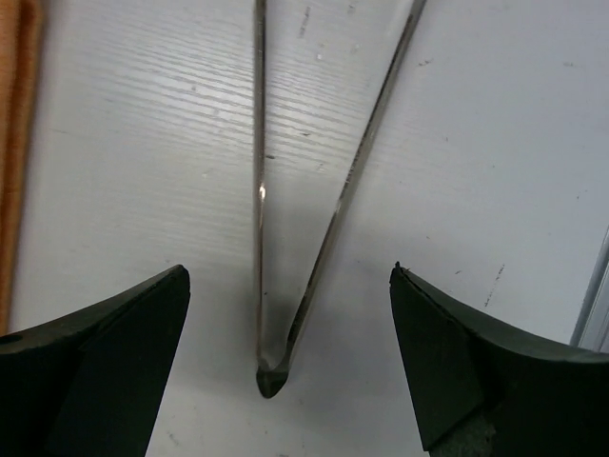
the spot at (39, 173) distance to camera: 188 mm
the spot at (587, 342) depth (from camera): 218 mm
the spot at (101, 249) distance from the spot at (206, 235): 56 mm
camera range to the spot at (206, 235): 197 mm
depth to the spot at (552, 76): 191 mm
